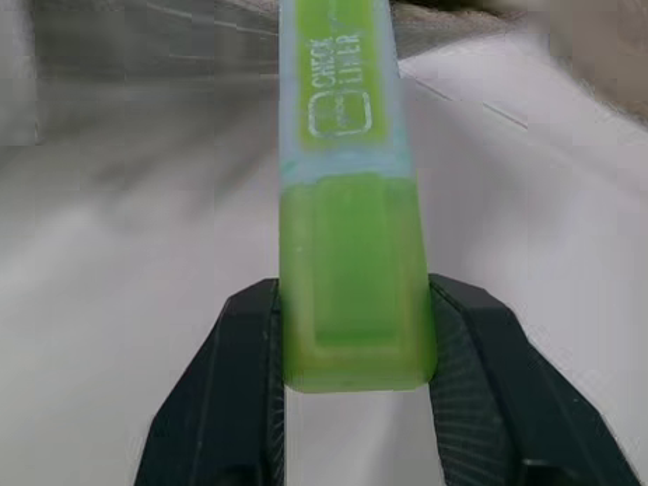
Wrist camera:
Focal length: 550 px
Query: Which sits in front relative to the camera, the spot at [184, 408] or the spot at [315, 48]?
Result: The spot at [184, 408].
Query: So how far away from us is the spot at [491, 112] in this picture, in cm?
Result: 27.9 cm.
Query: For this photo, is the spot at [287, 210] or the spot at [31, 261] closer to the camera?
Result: The spot at [287, 210].
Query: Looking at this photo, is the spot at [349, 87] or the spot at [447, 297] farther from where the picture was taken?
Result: The spot at [349, 87].
